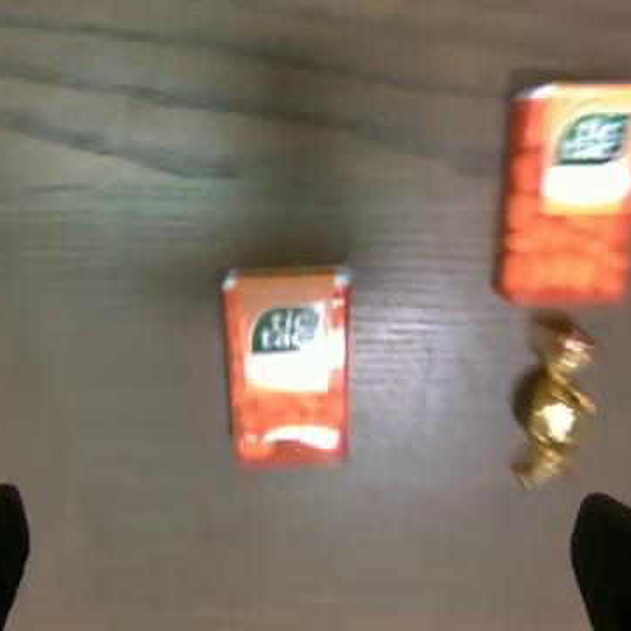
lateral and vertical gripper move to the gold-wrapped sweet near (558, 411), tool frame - 8.7 cm to the right and 4.2 cm down
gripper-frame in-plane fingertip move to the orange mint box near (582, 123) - 7.9 cm to the right and 5.2 cm up
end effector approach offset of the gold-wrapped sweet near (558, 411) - 9.6 cm
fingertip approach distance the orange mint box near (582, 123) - 10.6 cm
